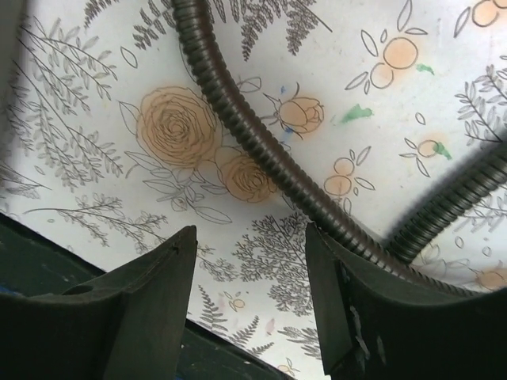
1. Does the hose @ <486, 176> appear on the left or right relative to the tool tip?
right
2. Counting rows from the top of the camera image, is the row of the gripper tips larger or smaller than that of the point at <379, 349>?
smaller
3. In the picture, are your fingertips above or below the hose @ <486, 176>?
below
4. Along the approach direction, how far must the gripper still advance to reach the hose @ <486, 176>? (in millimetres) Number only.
7
